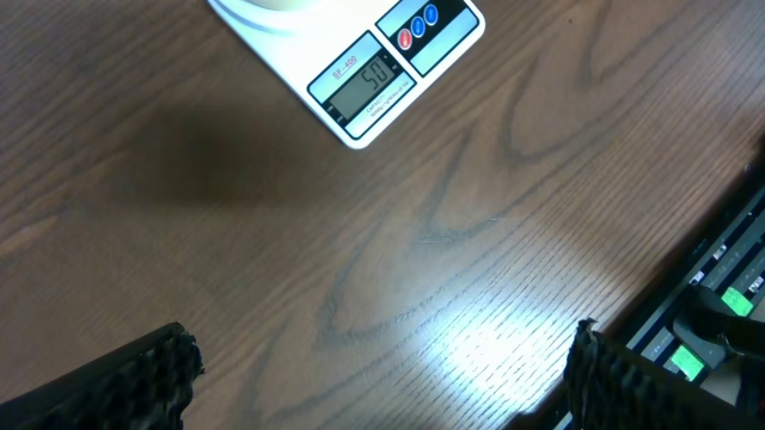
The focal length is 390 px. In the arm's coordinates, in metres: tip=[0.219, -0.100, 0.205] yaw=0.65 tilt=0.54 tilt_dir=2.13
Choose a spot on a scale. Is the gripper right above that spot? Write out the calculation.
Scale: at (360, 53)
Spot straight below the gripper: (368, 280)
Error right in the picture ≈ -0.010 m
Error up in the picture ≈ 0.173 m
Picture right, in the arm's axes = (cos(yaw), sin(yaw)) = (cos(0.65), sin(0.65)) = (0.796, 0.605)
Picture up, in the arm's axes = (-sin(yaw), cos(yaw)) = (-0.605, 0.796)
Move = error right × picture right + error up × picture up = -0.010 × (0.796, 0.605) + 0.173 × (-0.605, 0.796) = (-0.113, 0.132) m
New position = tip + move = (0.219, -0.100) + (-0.113, 0.132) = (0.106, 0.032) m
Distance to move = √((-0.113)² + 0.132²) = 0.174 m
Lined up (within 0.02 m)? 0.174 ≥ 0.02, so no
